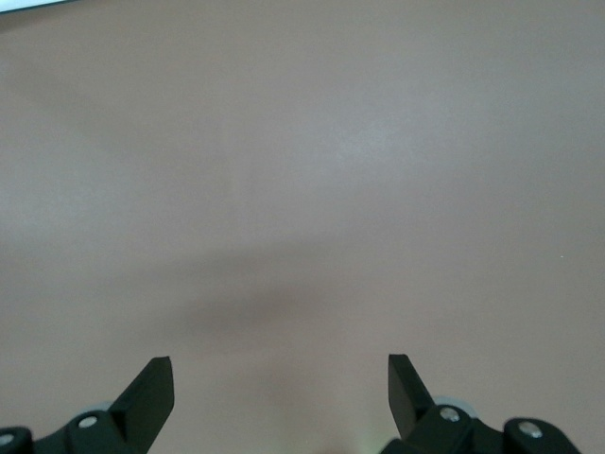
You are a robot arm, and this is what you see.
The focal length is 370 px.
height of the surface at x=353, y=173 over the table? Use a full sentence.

The surface at x=353, y=173 is 0 mm above the table.

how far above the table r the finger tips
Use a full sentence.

The fingertips are 502 mm off the table.

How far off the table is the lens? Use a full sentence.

The lens's height over the table is 657 mm.

